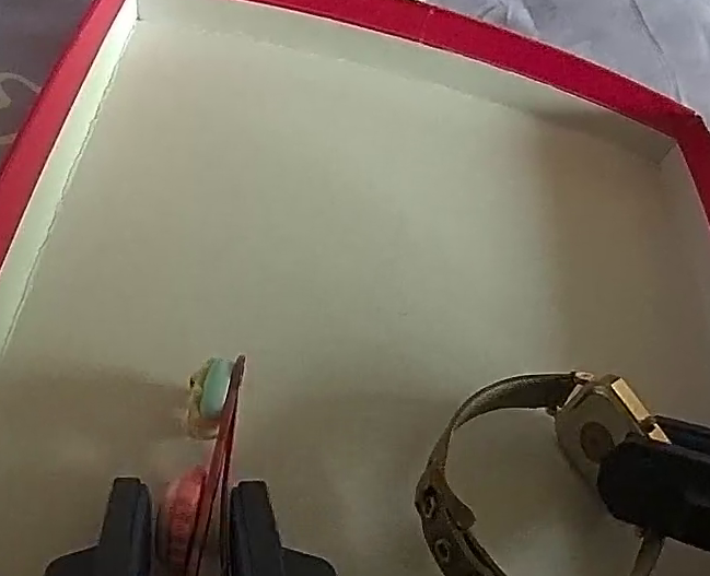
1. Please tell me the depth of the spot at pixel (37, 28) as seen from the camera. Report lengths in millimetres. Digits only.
179
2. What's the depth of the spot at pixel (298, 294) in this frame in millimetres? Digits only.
160
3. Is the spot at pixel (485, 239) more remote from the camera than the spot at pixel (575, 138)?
no
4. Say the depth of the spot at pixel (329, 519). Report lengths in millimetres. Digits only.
132
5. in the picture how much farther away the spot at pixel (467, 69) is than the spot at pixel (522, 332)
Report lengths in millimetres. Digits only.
45
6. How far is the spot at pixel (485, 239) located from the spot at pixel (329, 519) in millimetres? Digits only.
93
